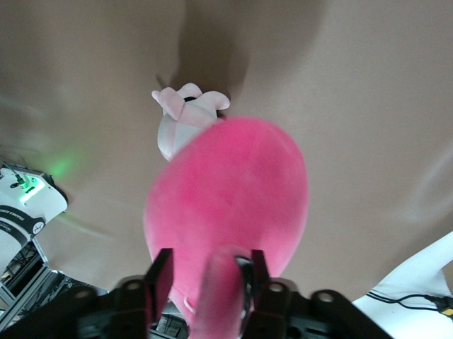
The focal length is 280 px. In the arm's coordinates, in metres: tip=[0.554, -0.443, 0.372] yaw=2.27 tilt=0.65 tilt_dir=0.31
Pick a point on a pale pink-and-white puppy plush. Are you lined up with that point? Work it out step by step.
Pale pink-and-white puppy plush: pixel (185, 116)
Going straight down, the gripper lands at: (211, 275)
Error right in the picture ≈ -0.124 m
Error up in the picture ≈ -0.034 m, ignoring height (the point only appears above the landing spot because of the viewpoint)
Picture right, in the arm's axes = (cos(yaw), sin(yaw)) = (cos(2.27), sin(2.27)) = (-0.644, 0.765)
Picture up, in the arm's axes = (-sin(yaw), cos(yaw)) = (-0.765, -0.644)
Move = error right × picture right + error up × picture up = -0.124 × (-0.644, 0.765) + (-0.034) × (-0.765, -0.644) = (0.106, -0.073) m
Target = tip + move = (0.554, -0.443) + (0.106, -0.073) = (0.660, -0.516) m
Distance to move = √(0.106² + (-0.073)²) = 0.129 m
Lined up (within 0.02 m)? 0.129 ≥ 0.02, so no
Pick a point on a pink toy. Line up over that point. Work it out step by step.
Pink toy: pixel (233, 191)
Going straight down, the gripper lands at: (211, 275)
Error right in the picture ≈ 0.001 m
Error up in the picture ≈ 0.023 m
Picture right, in the arm's axes = (cos(yaw), sin(yaw)) = (cos(2.27), sin(2.27)) = (-0.644, 0.765)
Picture up, in the arm's axes = (-sin(yaw), cos(yaw)) = (-0.765, -0.644)
Move = error right × picture right + error up × picture up = 0.001 × (-0.644, 0.765) + 0.023 × (-0.765, -0.644) = (-0.018, -0.014) m
Target = tip + move = (0.554, -0.443) + (-0.018, -0.014) = (0.536, -0.457) m
Distance to move = √((-0.018)² + (-0.014)²) = 0.023 m
Lined up before moving (within 0.02 m)? 0.023 ≥ 0.02, so no
